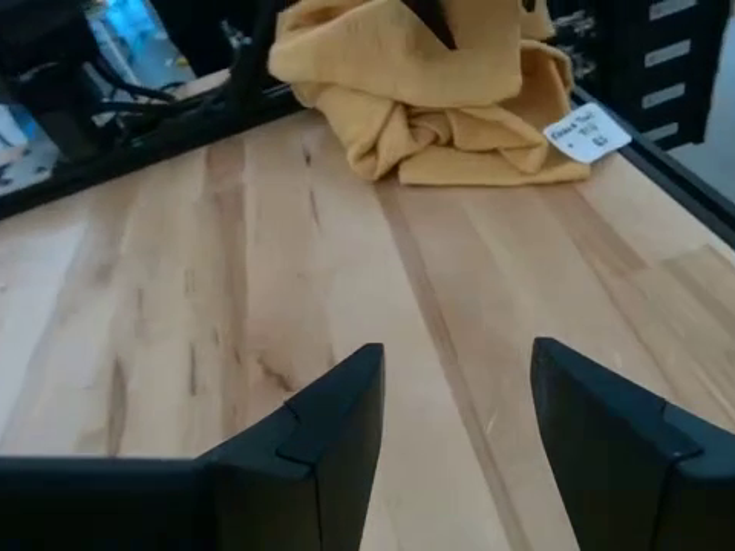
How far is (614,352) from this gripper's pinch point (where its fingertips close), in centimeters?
11.8

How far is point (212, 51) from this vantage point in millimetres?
734

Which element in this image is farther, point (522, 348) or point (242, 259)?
point (242, 259)

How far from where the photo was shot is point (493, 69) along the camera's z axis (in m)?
0.28

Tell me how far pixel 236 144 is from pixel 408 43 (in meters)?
0.20

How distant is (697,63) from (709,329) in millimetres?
409

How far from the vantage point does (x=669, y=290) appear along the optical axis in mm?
205

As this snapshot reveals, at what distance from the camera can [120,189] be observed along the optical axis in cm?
44.3

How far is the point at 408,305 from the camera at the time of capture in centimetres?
24.8

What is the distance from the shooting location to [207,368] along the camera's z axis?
0.26 meters

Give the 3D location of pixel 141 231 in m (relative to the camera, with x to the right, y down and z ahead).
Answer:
(-0.164, -0.032, 0.379)

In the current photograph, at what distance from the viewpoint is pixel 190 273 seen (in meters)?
0.32

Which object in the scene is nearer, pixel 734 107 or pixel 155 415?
pixel 155 415

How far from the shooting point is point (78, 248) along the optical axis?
0.39m

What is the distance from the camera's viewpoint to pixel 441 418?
0.653 feet

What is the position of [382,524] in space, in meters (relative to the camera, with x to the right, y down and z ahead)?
(0.005, 0.090, 0.178)

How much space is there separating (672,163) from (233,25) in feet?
2.09

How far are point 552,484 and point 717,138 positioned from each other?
1699 millimetres

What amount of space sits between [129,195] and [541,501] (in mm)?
396

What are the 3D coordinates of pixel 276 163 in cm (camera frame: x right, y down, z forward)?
(-7.0, -8.8, 39.7)

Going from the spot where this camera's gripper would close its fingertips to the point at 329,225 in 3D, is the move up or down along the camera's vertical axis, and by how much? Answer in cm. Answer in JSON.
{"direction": "up", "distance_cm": 5.1}

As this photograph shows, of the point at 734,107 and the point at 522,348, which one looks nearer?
the point at 522,348

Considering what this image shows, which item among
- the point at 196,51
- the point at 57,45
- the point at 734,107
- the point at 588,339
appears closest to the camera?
the point at 588,339

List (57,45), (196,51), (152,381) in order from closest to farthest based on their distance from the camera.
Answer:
(152,381), (57,45), (196,51)

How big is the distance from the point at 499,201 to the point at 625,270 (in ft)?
0.28

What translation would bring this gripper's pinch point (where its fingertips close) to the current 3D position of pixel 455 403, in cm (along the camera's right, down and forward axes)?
(1.6, 3.3, 9.4)

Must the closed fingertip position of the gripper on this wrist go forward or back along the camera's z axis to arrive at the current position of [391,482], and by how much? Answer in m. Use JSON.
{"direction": "forward", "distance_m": 0.079}
